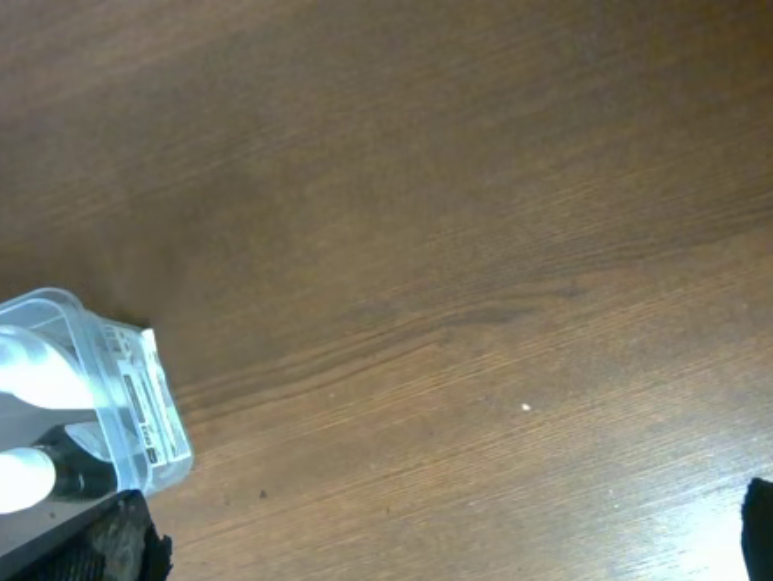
How far apart sideways are the gripper tips and the white cap at <14, 474>, and in what direction? 8.3 inches left
For this image, determine the depth of the white cap at <14, 474>. 11.4 inches
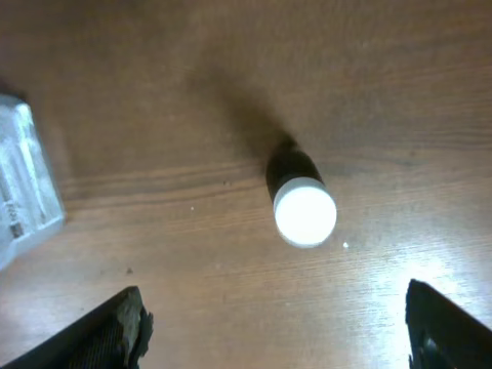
How far apart sideways are the gripper tips and the white cap at <303, 204>, and in what direction? 0.8 inches right
For this image, determine the depth of the white cap at <303, 204>. 6.3 inches
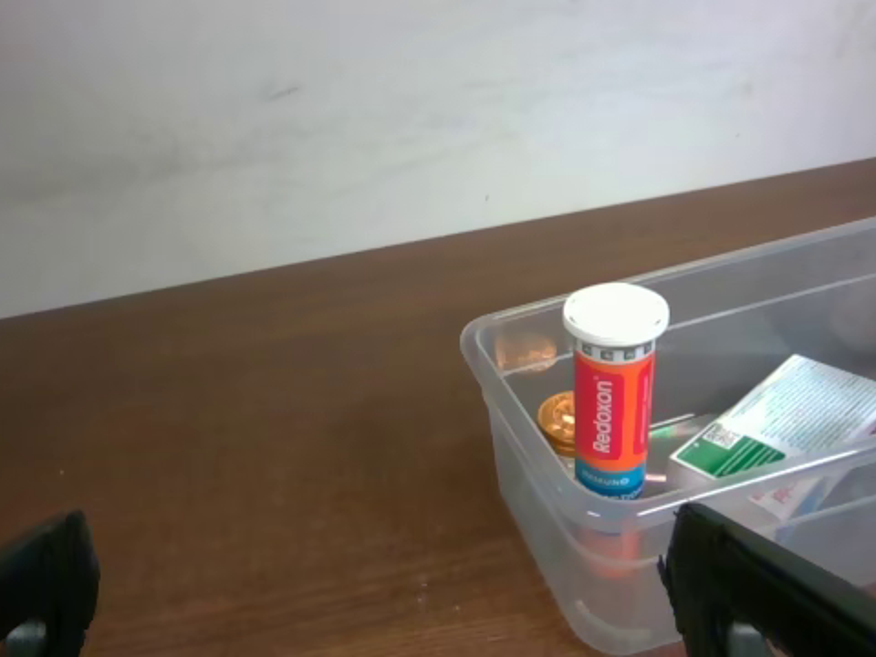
How far apart sideways are the gripper tips and the container at <800, 294>, and in what direction? 8.7 inches right
For this image, determine the depth of the white cap at <614, 312>. 8.1 inches
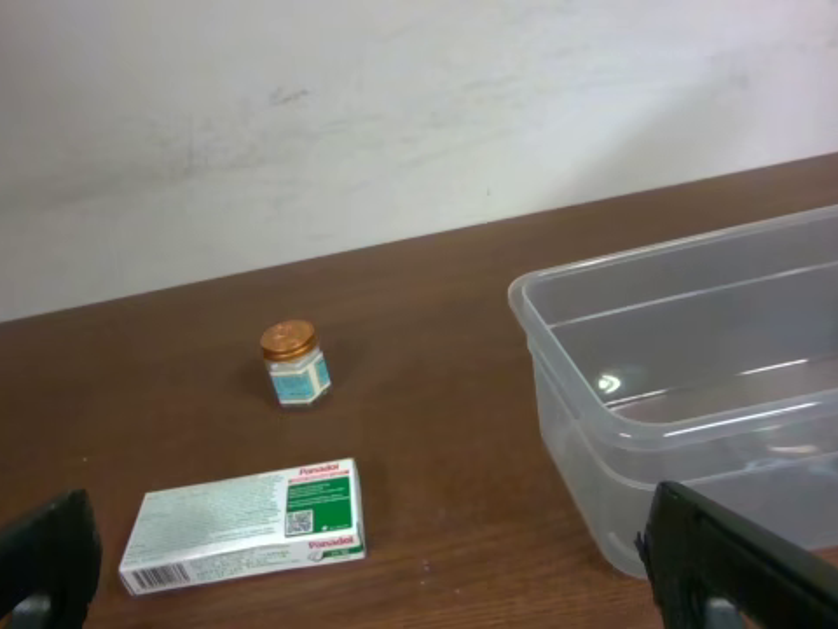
How far apart sideways are the gripper tips and the small gold-lidded jar at <292, 350>, and in what direction? 2.3 inches left
For this image, determine the depth of the container at <730, 343>. 12.7 inches
